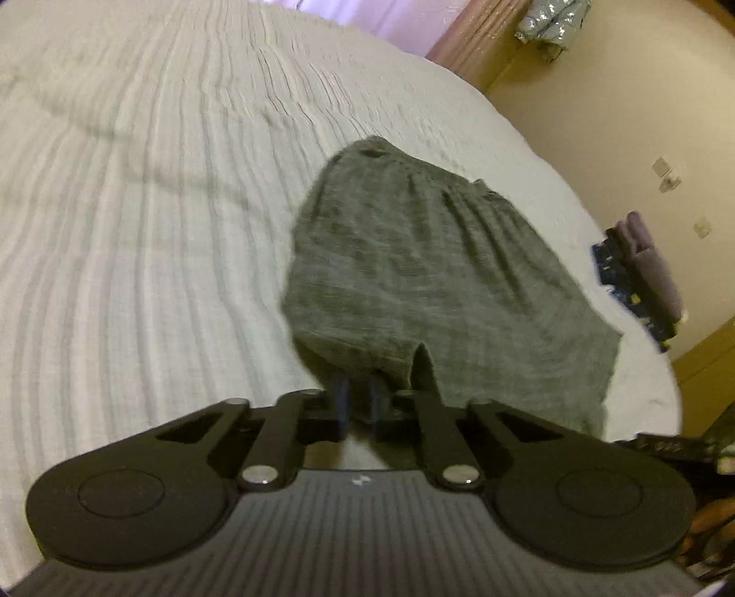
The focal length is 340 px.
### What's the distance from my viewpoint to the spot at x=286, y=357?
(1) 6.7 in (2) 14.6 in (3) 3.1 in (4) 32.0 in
(1)

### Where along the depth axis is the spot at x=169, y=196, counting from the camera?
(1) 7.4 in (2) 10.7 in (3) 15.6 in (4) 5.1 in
(1)

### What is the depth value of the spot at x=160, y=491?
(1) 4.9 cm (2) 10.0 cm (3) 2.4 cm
(1)

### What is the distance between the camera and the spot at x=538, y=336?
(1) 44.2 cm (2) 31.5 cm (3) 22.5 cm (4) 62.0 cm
(2)

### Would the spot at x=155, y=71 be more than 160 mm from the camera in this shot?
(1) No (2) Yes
(2)

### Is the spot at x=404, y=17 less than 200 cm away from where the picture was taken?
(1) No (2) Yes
(2)

